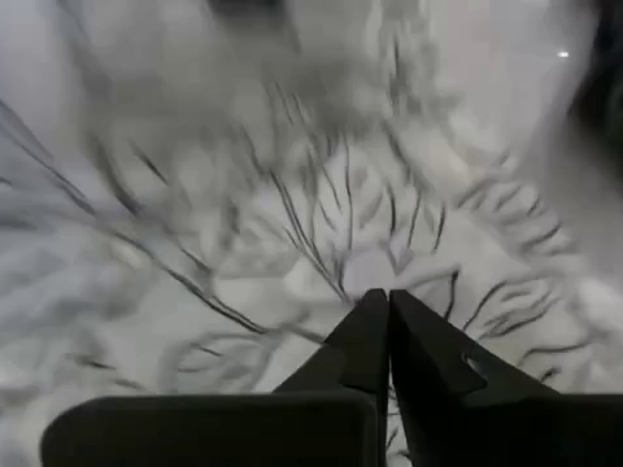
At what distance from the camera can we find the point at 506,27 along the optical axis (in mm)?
210

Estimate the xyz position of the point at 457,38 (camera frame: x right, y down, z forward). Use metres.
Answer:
(0.072, -0.096, 0.201)

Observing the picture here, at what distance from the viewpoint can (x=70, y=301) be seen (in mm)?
164

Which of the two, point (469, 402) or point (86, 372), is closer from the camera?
point (469, 402)

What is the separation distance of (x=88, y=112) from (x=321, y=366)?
17.1cm

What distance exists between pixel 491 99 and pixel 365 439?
19.4 centimetres

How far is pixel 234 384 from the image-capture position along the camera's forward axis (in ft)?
0.496

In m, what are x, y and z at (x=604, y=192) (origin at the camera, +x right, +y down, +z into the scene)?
(0.132, -0.018, 0.177)

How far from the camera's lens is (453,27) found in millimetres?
202

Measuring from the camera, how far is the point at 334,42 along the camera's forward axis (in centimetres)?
20.0

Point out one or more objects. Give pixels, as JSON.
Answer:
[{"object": "leaf cloth", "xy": [357, 265]}]

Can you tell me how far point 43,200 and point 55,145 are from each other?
0.077 feet

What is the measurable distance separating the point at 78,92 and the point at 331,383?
0.182 metres

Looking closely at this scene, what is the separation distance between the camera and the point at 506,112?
191 millimetres

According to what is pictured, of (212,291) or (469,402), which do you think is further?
(212,291)

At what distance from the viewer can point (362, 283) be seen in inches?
6.72

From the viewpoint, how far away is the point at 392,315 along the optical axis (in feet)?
0.292
